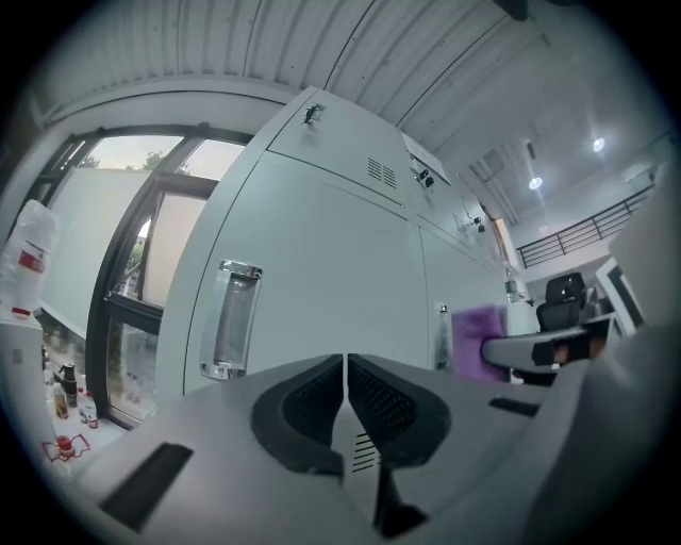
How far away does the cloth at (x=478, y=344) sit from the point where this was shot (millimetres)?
132
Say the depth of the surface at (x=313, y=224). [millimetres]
186
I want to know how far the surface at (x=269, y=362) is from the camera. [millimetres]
126
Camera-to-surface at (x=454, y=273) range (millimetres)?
300
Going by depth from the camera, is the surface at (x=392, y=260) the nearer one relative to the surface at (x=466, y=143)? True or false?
true
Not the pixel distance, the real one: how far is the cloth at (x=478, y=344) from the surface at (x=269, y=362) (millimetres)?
208
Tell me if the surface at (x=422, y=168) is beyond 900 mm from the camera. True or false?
false
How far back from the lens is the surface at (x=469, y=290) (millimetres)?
315
